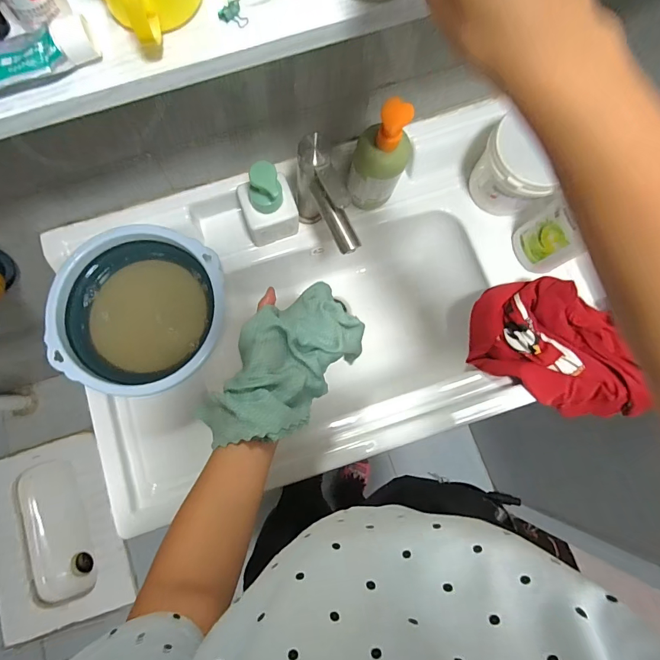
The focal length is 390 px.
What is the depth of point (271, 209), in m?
0.521
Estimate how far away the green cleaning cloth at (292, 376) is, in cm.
43.5
